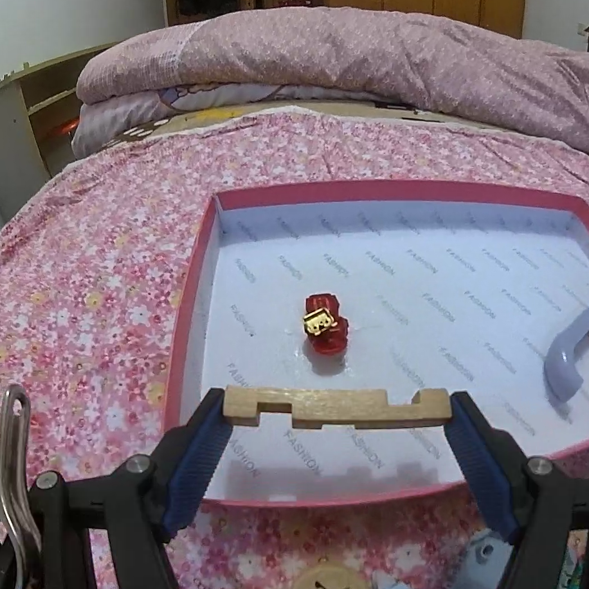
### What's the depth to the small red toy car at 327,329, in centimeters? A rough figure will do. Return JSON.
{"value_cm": 16}

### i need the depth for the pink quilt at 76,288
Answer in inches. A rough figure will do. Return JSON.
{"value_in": 7}

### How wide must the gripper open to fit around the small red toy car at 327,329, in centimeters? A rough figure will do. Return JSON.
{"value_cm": 2}

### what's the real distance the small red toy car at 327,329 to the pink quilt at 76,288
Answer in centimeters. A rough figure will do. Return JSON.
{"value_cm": 17}

